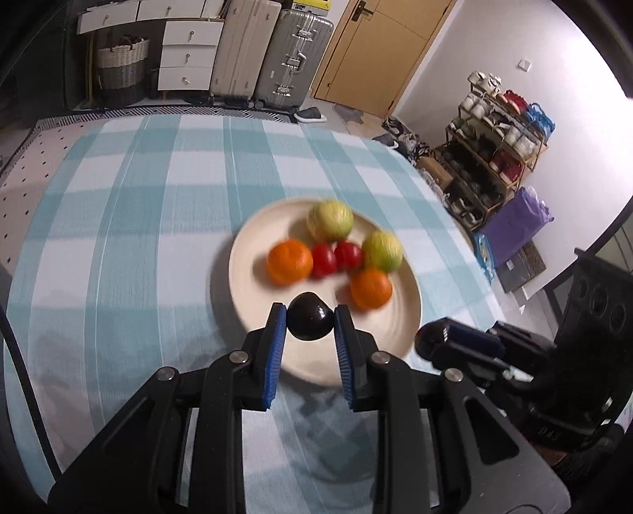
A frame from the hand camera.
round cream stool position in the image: Not visible.
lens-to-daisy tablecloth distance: No daisy tablecloth in view.
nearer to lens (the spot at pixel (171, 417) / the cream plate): The spot at pixel (171, 417).
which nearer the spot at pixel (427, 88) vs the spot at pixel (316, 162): The spot at pixel (316, 162).
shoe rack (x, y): (495, 138)
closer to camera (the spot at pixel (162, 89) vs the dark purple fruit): The dark purple fruit.
